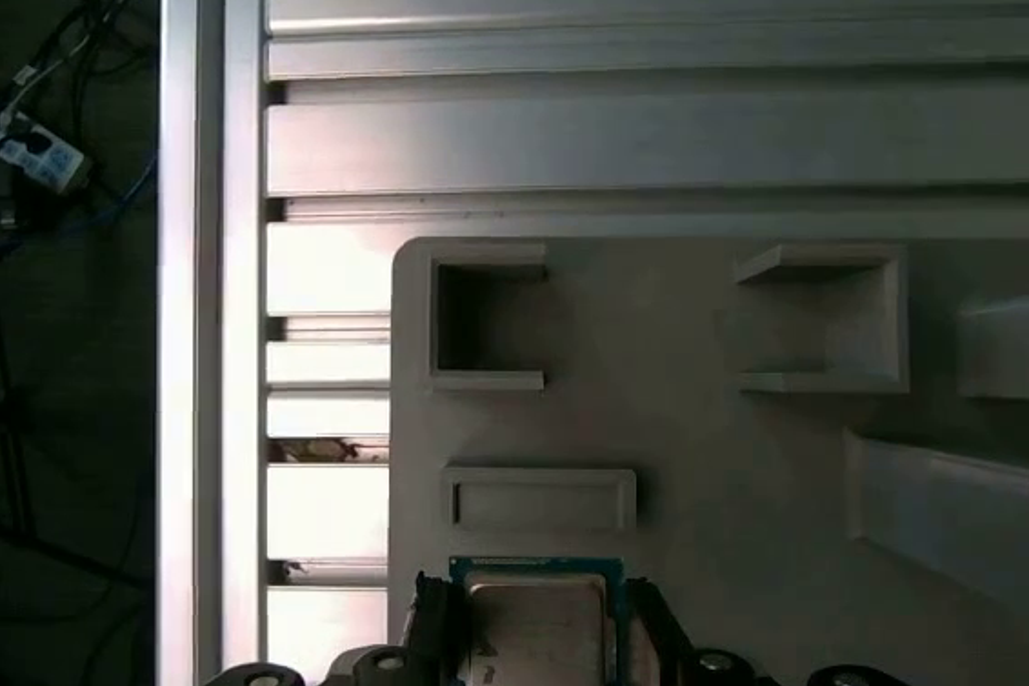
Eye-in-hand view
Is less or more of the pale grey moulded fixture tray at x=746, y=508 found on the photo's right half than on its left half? more
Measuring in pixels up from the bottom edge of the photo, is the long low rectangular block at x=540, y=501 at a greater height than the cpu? yes
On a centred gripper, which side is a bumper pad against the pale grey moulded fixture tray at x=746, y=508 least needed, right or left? left
